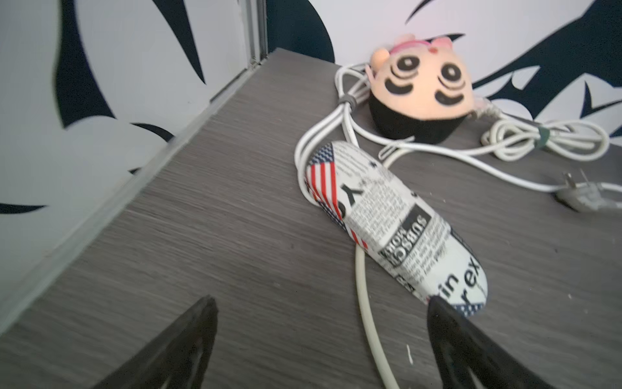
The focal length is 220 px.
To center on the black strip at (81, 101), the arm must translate left.
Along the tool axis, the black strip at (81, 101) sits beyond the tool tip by 5 in.
